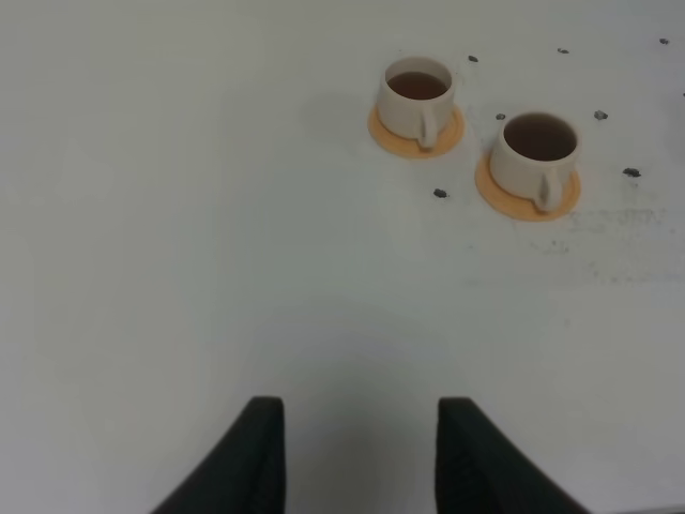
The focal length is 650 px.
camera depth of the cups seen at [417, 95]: 52.1 cm
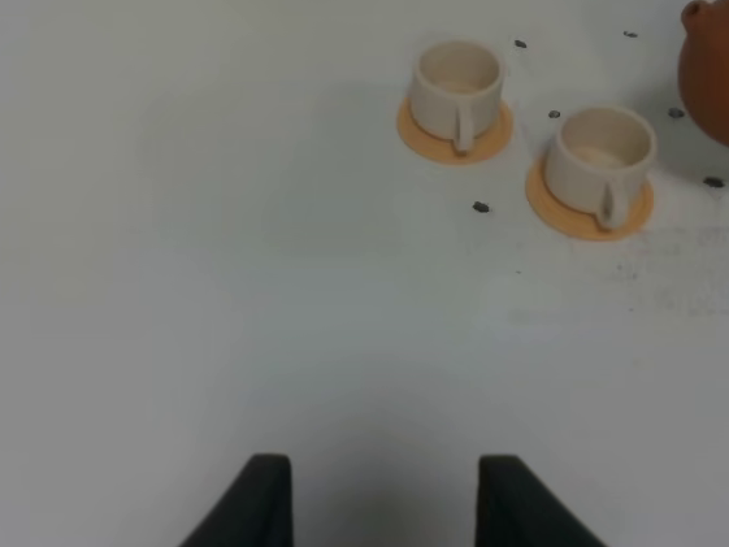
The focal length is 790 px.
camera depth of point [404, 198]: 50.2 cm
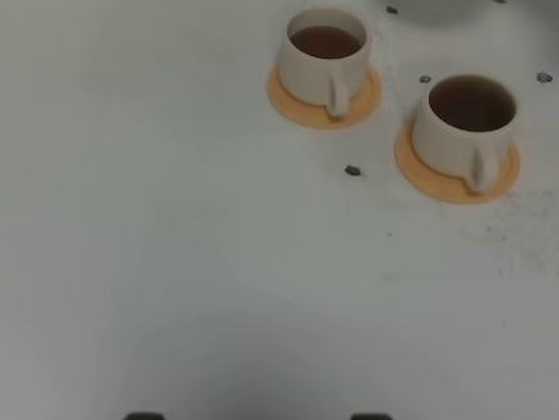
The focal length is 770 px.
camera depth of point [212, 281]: 44.0 cm
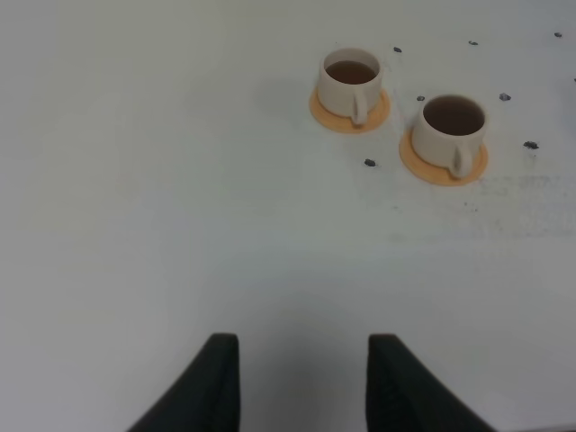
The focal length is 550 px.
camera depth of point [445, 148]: 46.4 cm
